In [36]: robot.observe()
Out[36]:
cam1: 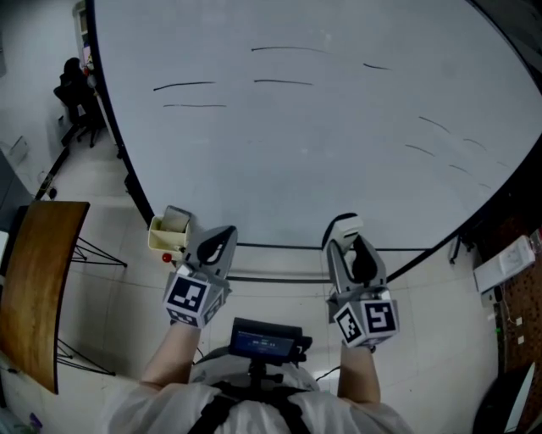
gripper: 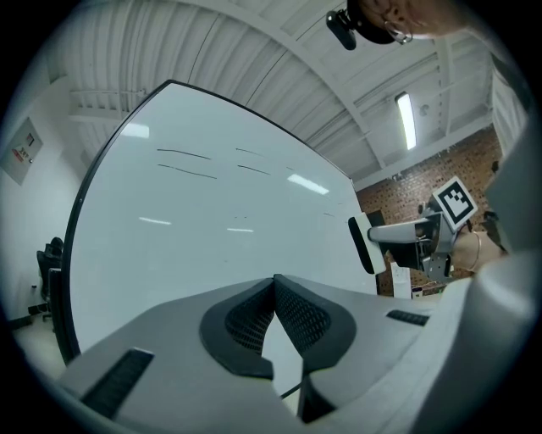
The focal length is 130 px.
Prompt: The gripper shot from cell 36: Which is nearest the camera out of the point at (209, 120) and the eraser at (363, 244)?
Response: the eraser at (363, 244)

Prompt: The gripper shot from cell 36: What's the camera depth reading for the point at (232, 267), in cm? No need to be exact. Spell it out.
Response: twenty-one centimetres

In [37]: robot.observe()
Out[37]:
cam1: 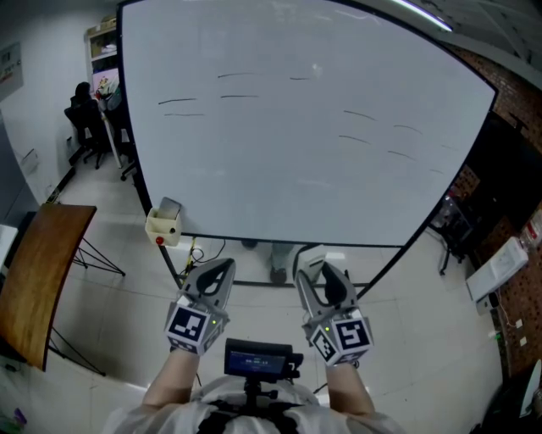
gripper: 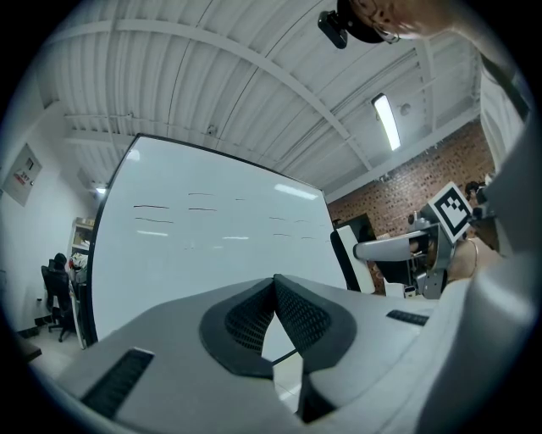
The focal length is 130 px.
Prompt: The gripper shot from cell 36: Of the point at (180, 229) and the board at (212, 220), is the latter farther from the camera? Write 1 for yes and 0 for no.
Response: 1

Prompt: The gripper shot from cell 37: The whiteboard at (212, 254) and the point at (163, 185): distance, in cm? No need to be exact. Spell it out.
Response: twenty-nine centimetres

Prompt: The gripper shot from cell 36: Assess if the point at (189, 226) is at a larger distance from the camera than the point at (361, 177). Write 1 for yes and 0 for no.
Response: 0

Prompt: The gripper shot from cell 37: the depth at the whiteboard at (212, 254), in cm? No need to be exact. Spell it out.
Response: thirty-seven centimetres

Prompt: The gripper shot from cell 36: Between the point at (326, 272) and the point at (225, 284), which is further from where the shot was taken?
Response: the point at (326, 272)

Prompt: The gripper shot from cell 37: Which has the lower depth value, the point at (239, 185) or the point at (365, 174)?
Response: the point at (239, 185)

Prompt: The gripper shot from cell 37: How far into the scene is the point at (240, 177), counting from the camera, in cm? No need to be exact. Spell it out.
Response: fifty-six centimetres

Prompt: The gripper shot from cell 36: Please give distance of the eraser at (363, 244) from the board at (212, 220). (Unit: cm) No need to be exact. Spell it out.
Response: twenty-seven centimetres

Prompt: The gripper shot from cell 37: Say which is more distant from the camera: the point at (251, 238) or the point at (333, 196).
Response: the point at (333, 196)

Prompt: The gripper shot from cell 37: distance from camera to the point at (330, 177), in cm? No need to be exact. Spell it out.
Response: two hundred sixty-four centimetres

